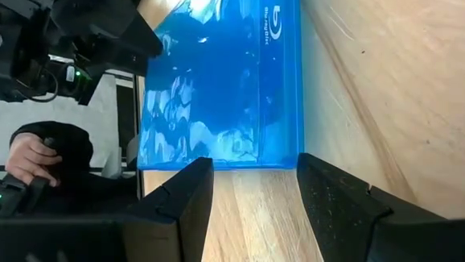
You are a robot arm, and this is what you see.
offset fingertips→the blue case near (224, 110), gripper frame, all three axes
Measure in cm. left by 1.5 cm, up by 0.5 cm, forward by 5.5 cm
